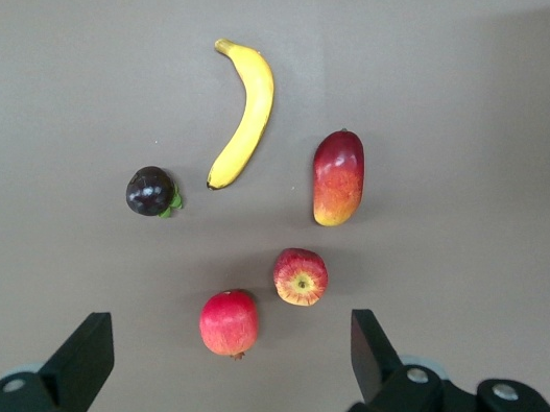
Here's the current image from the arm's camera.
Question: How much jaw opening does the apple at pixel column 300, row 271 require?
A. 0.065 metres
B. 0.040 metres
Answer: A.

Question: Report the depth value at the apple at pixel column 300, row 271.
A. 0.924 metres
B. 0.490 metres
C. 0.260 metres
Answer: B.

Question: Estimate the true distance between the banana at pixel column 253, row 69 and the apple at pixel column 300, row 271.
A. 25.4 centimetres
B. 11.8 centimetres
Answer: A.

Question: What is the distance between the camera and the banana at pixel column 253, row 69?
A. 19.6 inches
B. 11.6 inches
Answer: A.

